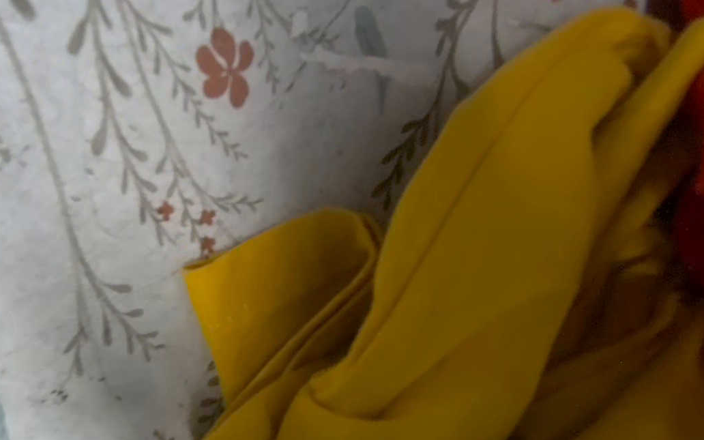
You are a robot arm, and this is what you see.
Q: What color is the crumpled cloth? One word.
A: Yellow
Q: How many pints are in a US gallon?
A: There are 8 pints in a US gallon.
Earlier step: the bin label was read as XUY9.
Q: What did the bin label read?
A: The bin label read XUY9.
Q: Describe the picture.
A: A crumpled yellow cloth lies on a white surface patterned with leafy sprigs and reddish flowers, with something red at the right edge.
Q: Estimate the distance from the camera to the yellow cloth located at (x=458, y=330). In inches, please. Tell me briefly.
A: Depth: 3.7 inches.
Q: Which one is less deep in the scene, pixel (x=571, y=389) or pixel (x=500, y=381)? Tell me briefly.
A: Closer: pixel (x=500, y=381)
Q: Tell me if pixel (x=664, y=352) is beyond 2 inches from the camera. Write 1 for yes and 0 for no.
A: 1
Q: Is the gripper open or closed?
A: It can't be clearly told from this photo whether the gripper is open or closed.
